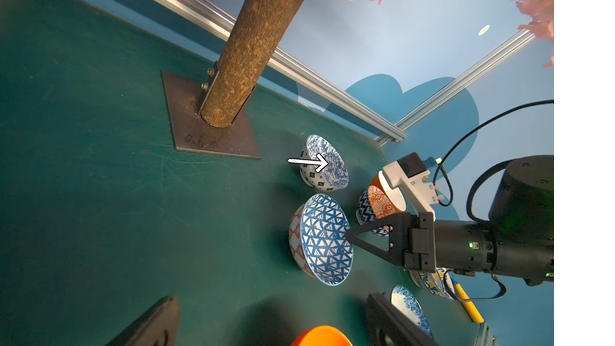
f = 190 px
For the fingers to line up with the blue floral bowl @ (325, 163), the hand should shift 112mm right.
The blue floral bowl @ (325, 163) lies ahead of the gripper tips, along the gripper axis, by 328mm.
